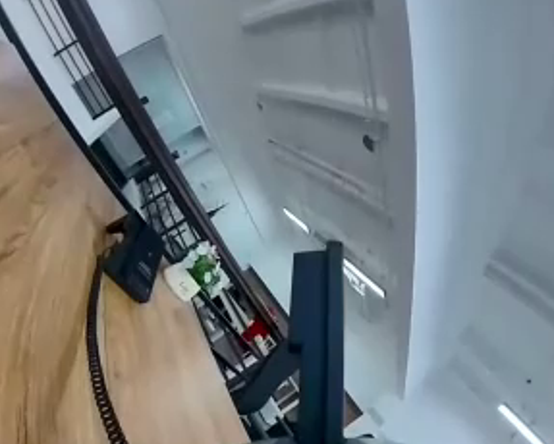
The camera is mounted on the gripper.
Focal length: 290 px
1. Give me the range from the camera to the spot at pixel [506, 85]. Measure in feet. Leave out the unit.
5.5
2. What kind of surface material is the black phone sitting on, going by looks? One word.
Wood
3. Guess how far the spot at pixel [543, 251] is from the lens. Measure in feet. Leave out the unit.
7.4
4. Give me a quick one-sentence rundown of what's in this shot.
A tilted view of an office with a wooden desk, a black corded phone, a dark monitor seen from the side, a small plant with white flowers, and a white ceiling with strip lights.
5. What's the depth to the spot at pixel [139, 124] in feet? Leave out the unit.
3.2
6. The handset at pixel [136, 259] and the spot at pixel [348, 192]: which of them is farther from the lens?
spot at pixel [348, 192]
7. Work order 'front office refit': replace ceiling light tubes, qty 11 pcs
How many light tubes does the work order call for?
11 pcs
